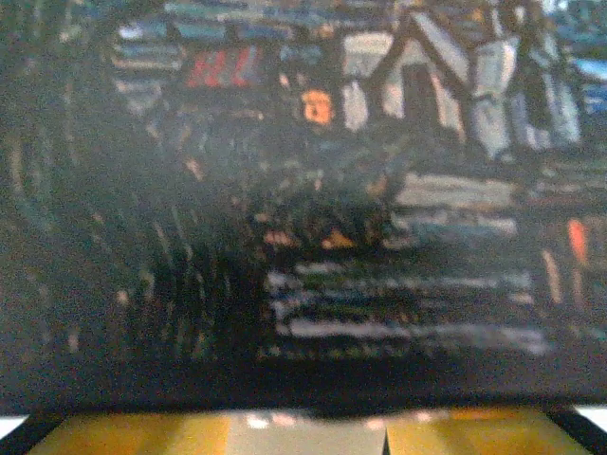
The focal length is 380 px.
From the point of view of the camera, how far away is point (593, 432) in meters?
0.06

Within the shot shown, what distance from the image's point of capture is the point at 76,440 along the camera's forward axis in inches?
2.20

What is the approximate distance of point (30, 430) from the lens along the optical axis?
0.06 meters
